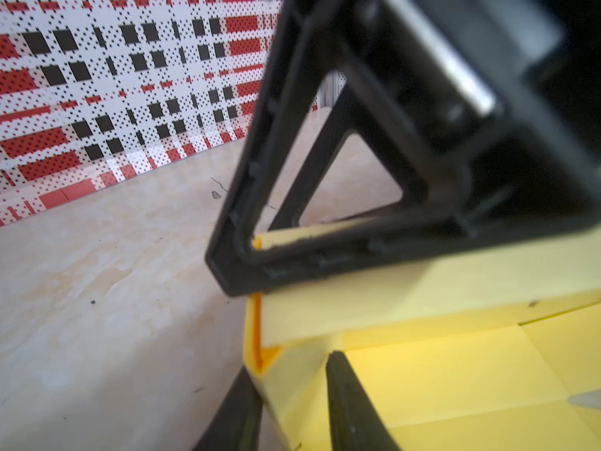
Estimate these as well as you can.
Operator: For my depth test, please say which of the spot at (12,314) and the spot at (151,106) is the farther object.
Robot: The spot at (151,106) is further away.
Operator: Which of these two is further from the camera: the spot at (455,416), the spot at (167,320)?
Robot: The spot at (167,320), by depth.
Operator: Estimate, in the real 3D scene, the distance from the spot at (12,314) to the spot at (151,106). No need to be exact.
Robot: About 0.34 m.
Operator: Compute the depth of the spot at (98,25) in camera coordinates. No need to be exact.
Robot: It's about 0.34 m away.
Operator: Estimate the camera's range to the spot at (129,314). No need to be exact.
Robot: Looks like 0.19 m.
